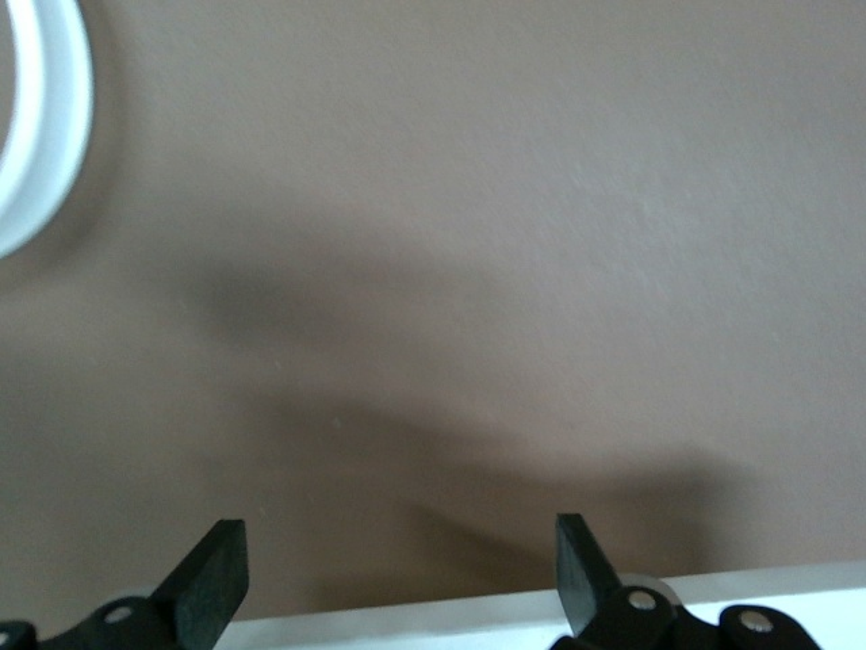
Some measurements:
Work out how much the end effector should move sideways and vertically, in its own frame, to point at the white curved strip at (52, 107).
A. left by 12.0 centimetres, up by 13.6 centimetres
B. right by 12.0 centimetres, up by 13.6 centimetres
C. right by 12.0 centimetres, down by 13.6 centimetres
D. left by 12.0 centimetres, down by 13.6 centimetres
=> A
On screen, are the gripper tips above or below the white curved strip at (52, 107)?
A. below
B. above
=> A
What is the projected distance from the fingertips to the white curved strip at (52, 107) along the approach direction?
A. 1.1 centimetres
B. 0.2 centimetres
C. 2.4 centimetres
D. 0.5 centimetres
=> C
